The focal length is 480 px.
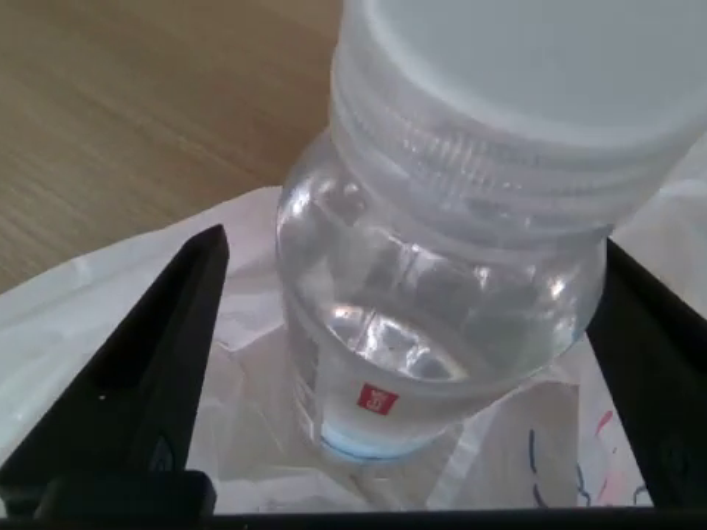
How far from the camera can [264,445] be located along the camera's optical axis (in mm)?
192

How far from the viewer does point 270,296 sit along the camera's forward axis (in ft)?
0.700

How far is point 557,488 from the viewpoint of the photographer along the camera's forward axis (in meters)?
0.200

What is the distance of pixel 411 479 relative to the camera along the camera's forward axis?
0.632 feet

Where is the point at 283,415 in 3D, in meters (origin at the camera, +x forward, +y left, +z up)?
(0.197, 0.029, -0.062)

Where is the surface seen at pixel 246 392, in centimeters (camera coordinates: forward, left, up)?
(19.9, 4.4, -5.3)

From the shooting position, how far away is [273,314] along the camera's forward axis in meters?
0.212

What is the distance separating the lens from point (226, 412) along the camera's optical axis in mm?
195

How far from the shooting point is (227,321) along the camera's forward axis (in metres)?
0.208

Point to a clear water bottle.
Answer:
(457,280)

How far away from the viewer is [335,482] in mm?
189
